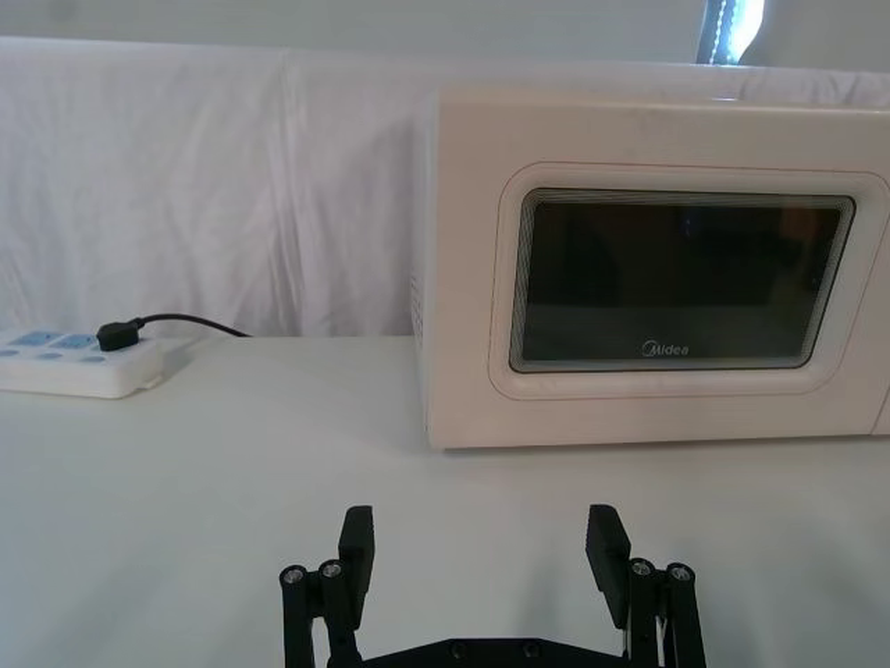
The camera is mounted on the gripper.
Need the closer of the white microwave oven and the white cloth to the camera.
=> white microwave oven
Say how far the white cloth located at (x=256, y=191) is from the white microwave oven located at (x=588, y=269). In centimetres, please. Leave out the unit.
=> 43.1
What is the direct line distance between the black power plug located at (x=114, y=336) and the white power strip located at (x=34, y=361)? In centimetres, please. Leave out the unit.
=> 6.6
